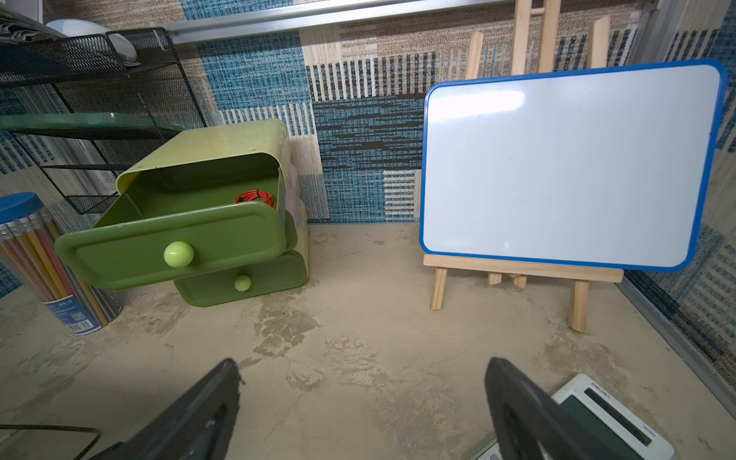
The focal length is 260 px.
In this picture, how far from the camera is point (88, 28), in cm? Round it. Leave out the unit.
41

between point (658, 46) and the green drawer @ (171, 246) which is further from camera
point (658, 46)

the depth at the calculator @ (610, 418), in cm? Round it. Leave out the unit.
25

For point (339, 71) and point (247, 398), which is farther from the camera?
point (339, 71)

